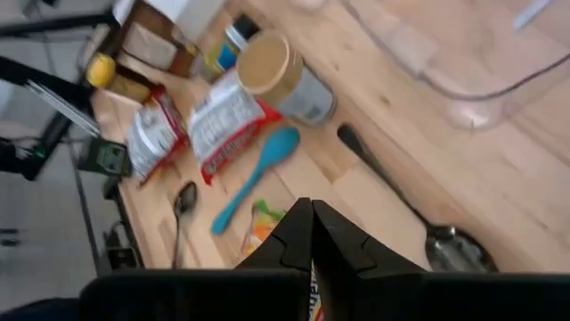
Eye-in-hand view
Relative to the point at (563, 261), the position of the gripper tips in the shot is higher.
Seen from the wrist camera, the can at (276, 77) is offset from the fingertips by 2 centimetres left.
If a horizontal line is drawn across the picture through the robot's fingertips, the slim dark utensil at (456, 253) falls below it.
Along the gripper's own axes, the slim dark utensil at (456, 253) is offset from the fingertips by 13 centimetres right, 10 centimetres down and 10 centimetres forward.
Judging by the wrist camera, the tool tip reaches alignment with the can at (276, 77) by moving up.
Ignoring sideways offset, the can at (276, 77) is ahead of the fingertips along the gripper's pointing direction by 16 centimetres.
